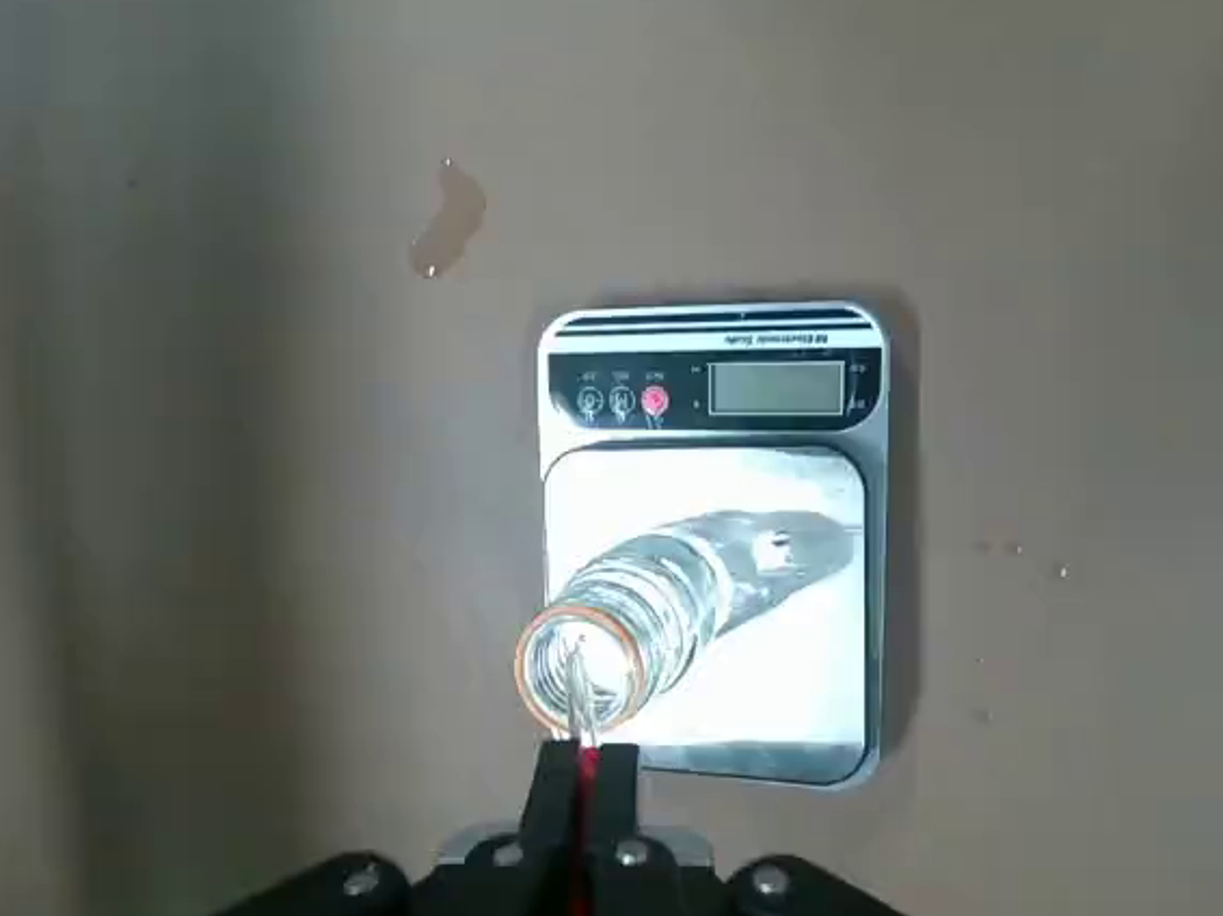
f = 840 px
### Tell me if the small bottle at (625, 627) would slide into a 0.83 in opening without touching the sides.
no

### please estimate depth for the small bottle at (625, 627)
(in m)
0.257 m or so.

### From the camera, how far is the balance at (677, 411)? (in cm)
The camera is 35.4 cm from the balance at (677, 411).

